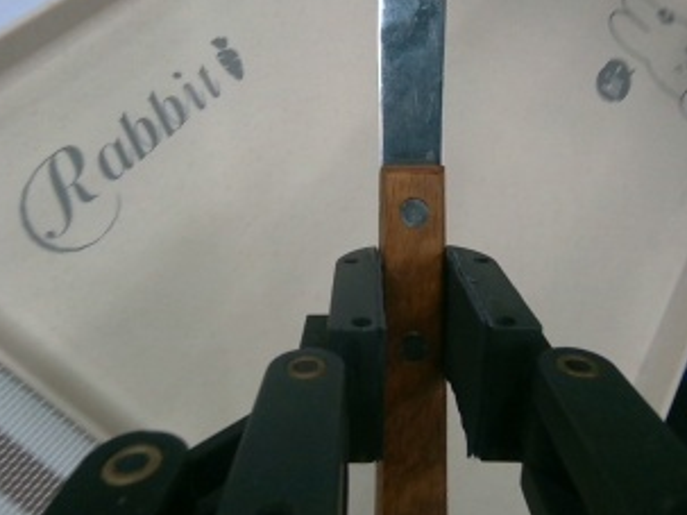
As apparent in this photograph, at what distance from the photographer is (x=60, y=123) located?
173 mm

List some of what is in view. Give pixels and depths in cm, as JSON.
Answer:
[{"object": "knife", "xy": [413, 241], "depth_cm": 8.9}]

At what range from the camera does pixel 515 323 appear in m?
0.07

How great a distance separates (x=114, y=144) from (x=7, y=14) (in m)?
0.07

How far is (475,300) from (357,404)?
0.95 inches

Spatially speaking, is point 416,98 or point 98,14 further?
point 98,14

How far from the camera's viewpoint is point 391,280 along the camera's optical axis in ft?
0.30

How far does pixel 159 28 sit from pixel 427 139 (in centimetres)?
15.0

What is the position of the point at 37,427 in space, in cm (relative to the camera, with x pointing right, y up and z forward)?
(-8.8, -4.9, 14.7)

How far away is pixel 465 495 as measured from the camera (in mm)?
168

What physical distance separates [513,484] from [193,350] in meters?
0.12

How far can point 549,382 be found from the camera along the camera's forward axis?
0.06 meters

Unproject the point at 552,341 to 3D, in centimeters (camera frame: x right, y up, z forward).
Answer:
(8.4, -3.4, 19.4)

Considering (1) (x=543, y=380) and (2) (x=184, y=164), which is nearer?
(1) (x=543, y=380)

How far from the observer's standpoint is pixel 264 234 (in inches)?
7.05

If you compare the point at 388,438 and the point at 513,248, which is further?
the point at 513,248

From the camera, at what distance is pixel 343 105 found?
0.20 meters

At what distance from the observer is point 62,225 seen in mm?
164
